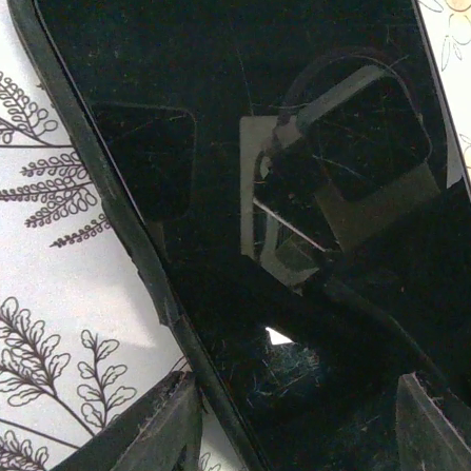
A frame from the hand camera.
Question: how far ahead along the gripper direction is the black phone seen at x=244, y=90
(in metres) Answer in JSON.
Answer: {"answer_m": 0.017}

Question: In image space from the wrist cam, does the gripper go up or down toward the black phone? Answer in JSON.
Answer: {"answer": "up"}

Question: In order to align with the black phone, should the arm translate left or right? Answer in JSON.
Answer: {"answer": "left"}

